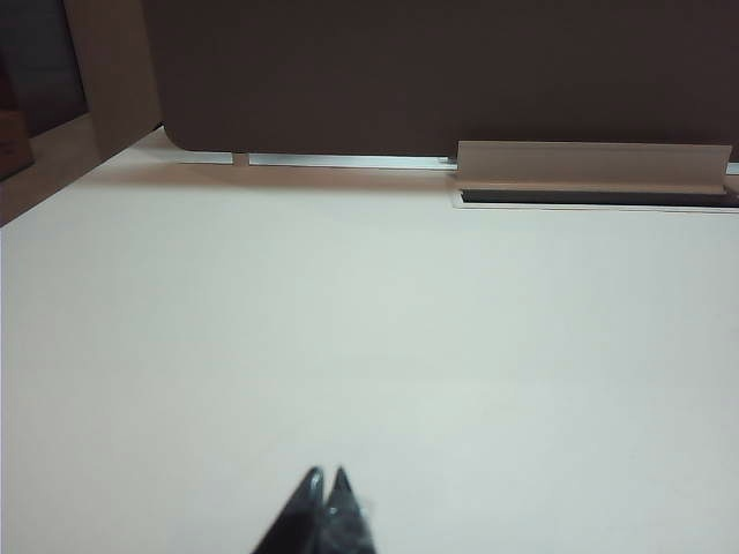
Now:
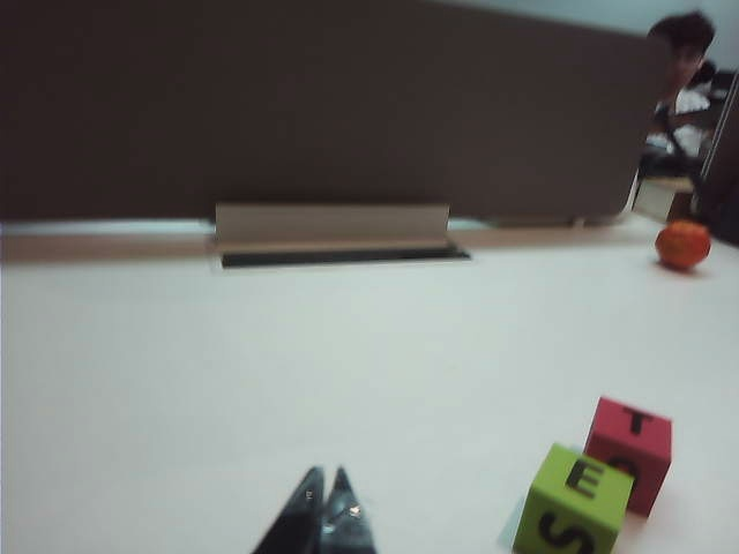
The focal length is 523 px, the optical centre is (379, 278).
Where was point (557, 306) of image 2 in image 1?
out of view
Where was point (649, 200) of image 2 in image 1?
out of view
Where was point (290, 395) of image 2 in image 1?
[536, 331]
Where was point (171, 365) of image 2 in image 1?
[418, 286]
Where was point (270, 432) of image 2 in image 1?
[516, 363]
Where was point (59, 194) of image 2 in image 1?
[323, 128]
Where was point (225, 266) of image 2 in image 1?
[465, 201]
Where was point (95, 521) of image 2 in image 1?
[356, 411]
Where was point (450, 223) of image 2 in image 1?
[730, 167]
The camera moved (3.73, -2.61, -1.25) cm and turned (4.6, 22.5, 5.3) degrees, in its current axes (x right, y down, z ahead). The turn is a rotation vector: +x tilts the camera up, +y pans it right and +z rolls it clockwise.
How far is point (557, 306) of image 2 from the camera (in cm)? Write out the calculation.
Match in image 1: out of view, so can't triangulate
Depth ≈ 68.0 cm
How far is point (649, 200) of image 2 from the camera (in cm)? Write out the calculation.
Match in image 1: out of view, so can't triangulate
Depth ≈ 120.3 cm
